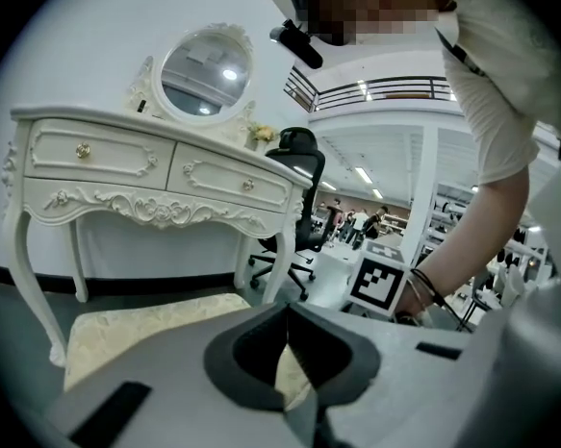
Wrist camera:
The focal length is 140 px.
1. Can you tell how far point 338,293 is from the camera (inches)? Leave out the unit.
46.4
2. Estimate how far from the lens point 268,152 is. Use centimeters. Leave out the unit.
96.5
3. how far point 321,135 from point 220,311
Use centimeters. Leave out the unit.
366.2
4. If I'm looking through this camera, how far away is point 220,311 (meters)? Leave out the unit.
0.239
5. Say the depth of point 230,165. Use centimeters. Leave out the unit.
37.0
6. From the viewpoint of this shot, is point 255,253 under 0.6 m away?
no
